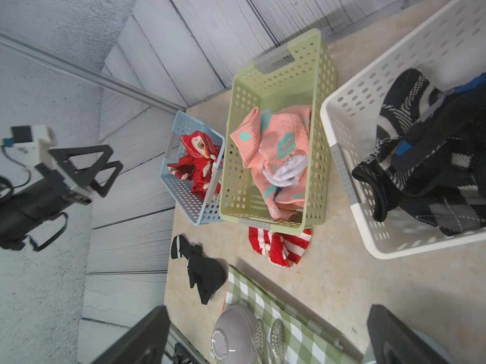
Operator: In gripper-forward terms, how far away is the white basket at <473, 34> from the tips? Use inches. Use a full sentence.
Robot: Measured along the approach axis, the fingertips are short of the white basket at <473, 34> by 8.9 in.
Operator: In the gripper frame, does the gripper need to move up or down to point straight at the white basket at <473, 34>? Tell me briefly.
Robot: Move the gripper up.
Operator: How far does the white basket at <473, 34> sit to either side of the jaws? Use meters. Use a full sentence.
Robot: The lateral shift required before the jaws line up with the white basket at <473, 34> is 0.231 m right.
